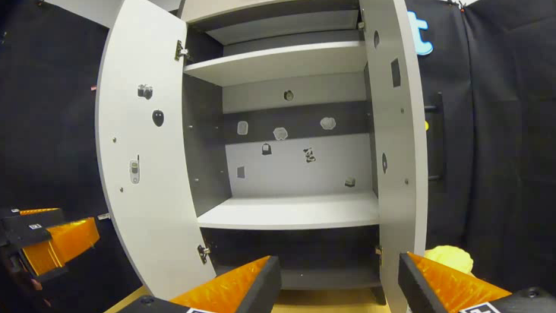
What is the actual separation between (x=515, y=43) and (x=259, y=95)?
1120 millimetres

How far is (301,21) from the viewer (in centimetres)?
67.8

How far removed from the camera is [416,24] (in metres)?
0.88

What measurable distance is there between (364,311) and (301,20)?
3.334 feet

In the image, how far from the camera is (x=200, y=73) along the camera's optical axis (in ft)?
2.17

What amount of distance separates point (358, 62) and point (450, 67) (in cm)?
62.1

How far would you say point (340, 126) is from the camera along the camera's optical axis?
79.8cm

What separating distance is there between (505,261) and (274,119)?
3.954 ft

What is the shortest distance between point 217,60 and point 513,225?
1.28 meters

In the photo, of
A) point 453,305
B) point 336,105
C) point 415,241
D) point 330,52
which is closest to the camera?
point 453,305

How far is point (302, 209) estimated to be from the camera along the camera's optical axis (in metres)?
0.68

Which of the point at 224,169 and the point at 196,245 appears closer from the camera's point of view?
the point at 196,245

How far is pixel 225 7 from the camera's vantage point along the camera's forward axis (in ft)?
1.73

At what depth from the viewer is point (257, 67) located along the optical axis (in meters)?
0.67

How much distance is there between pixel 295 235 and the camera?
848 mm

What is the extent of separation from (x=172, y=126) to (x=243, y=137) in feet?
1.10

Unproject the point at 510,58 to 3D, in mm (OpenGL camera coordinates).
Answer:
(950, 488, -589)

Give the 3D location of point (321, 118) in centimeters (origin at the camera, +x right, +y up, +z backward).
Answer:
(14.6, 14.8, -80.9)

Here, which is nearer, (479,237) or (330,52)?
(330,52)

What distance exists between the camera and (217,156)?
0.82 meters

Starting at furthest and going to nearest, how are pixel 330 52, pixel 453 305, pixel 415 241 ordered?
pixel 330 52
pixel 415 241
pixel 453 305

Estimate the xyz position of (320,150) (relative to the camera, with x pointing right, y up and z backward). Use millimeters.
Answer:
(143, 22, -823)

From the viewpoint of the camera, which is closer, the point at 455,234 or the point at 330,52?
the point at 330,52
